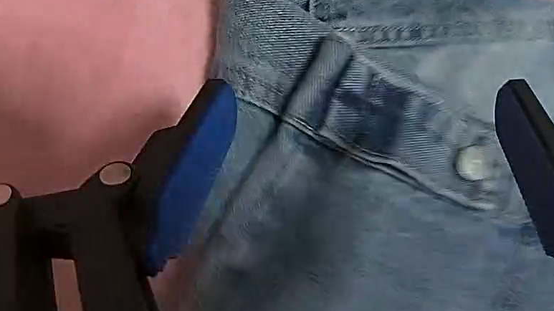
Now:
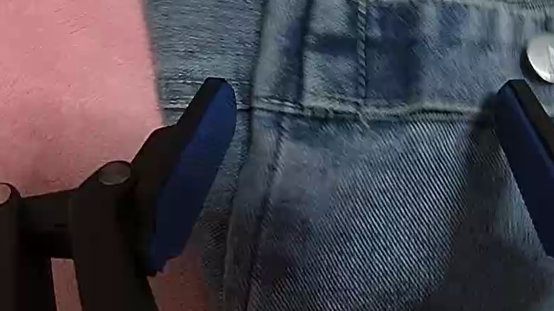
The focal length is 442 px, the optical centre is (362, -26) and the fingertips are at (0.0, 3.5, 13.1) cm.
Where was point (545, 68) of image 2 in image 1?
[468, 169]
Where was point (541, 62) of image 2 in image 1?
[468, 165]
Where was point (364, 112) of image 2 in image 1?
[355, 153]
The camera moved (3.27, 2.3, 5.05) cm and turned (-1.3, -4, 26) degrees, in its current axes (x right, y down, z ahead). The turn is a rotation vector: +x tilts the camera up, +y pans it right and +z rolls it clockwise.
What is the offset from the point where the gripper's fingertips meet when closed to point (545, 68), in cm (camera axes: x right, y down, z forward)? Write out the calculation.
Same point in image 1: (468, 169)
Lens distortion: too large to triangulate
Estimated depth ~ 13.9 cm
Right of the camera ~ 6.2 cm
Down from the camera ~ 3.2 cm
From the fingertips = (right, down, depth) - fingertips = (6.2, 3.2, 13.9) - (0.0, 3.5, 13.1) = (6.2, -0.3, 0.8) cm
If I closed now, would that point be between the fingertips? no
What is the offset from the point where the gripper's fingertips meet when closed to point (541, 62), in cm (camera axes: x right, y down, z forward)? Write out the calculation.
Same point in image 1: (468, 165)
Lens distortion: too large to triangulate
Estimated depth ~ 13.9 cm
Right of the camera ~ 6.1 cm
Down from the camera ~ 3.0 cm
From the fingertips = (right, down, depth) - fingertips = (6.1, 3.0, 13.9) - (0.0, 3.5, 13.1) = (6.1, -0.5, 0.8) cm
If I closed now, would that point be between the fingertips? no
